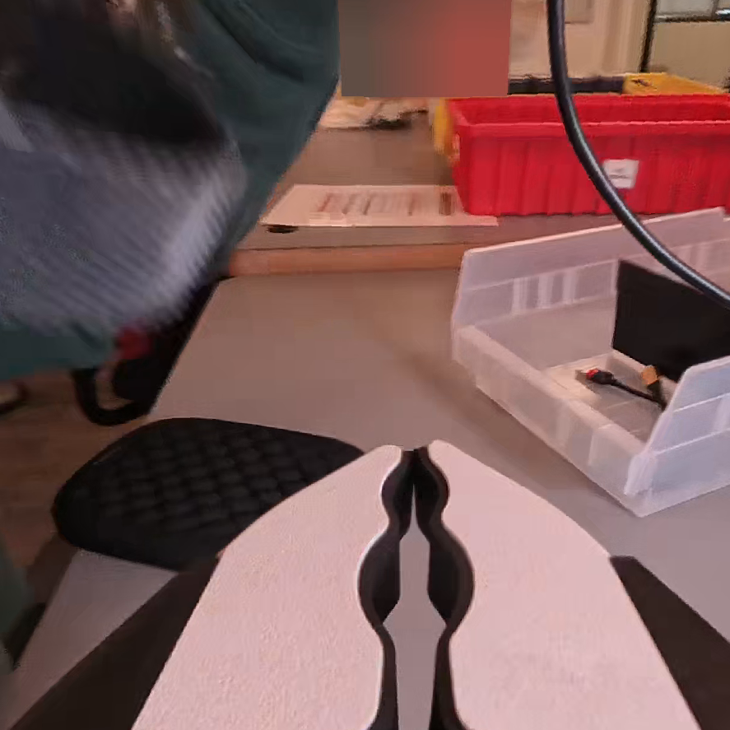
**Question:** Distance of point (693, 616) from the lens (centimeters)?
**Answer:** Approximately 7.8 cm

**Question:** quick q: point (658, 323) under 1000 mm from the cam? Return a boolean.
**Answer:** True

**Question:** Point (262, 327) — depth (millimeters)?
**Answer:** Approximately 646 mm

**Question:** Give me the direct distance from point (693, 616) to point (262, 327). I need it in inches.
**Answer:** Approximately 23.1 in

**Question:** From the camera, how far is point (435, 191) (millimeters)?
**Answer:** Approximately 999 mm

